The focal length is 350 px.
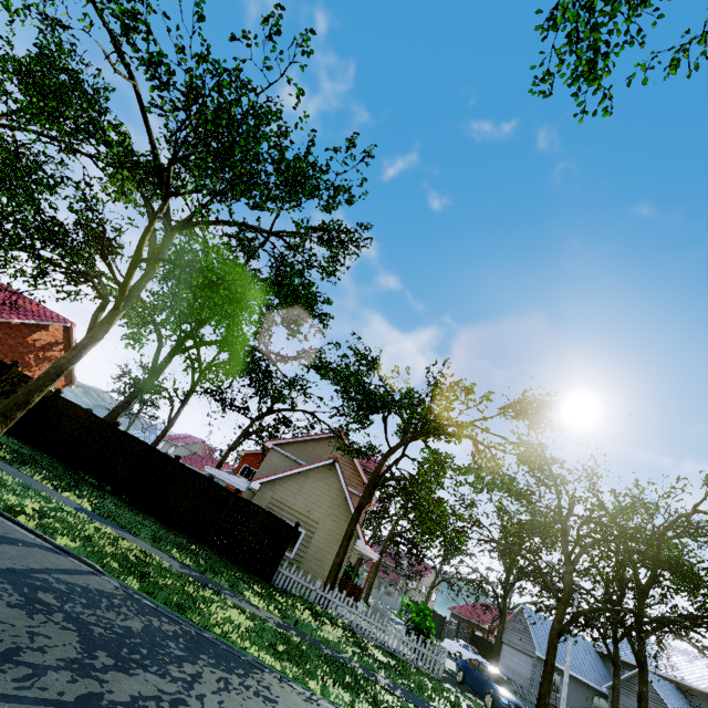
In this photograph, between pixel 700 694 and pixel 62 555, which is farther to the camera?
pixel 700 694

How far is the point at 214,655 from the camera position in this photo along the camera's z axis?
6.25 m

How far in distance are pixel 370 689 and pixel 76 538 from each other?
766 centimetres

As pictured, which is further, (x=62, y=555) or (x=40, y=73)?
(x=40, y=73)

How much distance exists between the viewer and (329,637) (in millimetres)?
11383

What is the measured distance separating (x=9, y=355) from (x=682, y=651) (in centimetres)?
5937

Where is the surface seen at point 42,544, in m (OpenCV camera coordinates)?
(-6.10, 3.74, 6.94)

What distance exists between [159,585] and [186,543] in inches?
215

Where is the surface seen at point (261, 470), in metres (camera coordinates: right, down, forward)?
(-6.38, 8.07, 24.47)

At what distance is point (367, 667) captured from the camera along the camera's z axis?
35.2 ft

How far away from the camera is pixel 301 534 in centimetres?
1888

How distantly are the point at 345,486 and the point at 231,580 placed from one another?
352 inches

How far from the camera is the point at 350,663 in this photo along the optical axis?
1012cm

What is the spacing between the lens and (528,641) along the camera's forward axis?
33156 millimetres

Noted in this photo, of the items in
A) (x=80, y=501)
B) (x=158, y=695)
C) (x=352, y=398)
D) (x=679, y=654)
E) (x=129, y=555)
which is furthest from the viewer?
(x=679, y=654)

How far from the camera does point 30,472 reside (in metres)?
11.1

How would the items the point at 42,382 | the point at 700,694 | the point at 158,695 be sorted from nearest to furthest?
the point at 158,695 → the point at 42,382 → the point at 700,694

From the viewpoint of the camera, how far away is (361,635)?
14.3 m

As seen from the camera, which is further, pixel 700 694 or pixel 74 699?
pixel 700 694

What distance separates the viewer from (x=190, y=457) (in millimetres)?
64625

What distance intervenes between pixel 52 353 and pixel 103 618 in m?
27.1

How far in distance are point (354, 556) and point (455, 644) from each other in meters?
43.2

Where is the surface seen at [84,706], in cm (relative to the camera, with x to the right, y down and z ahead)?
(-270, 353, 354)
